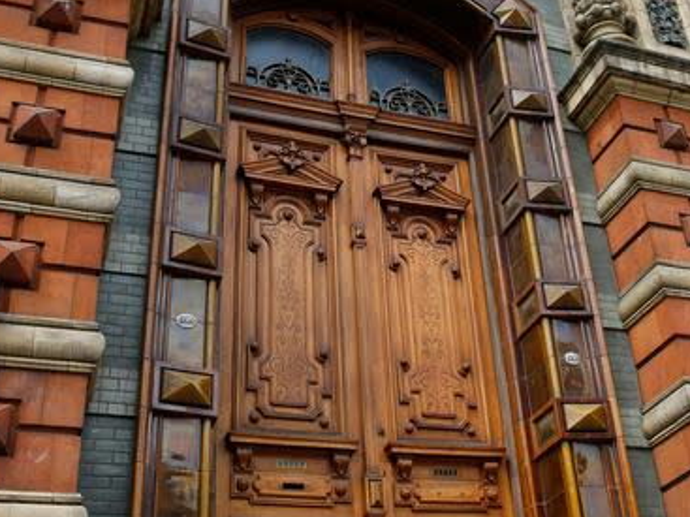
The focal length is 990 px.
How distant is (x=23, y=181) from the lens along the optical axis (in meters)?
6.73

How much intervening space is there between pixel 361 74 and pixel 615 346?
370cm

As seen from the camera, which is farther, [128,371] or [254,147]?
[254,147]

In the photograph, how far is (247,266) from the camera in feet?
27.3

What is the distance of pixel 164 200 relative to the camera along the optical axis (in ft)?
25.1

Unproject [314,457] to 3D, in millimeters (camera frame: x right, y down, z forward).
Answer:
(-218, 1526, 7707)

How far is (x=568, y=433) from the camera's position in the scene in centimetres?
756

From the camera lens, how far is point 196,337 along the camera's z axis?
716 centimetres

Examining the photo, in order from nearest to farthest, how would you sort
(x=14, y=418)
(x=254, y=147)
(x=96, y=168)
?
(x=14, y=418)
(x=96, y=168)
(x=254, y=147)

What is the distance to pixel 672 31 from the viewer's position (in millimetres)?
10126

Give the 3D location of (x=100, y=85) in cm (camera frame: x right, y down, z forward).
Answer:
(-175, -126, 735)

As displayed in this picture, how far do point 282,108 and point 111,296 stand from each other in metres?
2.82

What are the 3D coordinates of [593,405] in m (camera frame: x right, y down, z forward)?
(1.97, 1.17, 7.71)

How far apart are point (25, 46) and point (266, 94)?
2.43 meters

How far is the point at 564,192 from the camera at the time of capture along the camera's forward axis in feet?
29.0

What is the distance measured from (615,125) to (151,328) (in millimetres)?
4665

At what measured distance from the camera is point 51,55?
7358mm

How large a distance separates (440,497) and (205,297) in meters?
2.44

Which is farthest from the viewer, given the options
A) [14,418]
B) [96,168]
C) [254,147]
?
[254,147]

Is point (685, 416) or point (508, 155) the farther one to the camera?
point (508, 155)

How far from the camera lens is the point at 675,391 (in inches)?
299

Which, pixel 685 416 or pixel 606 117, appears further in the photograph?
pixel 606 117

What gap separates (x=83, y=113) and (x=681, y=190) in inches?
199
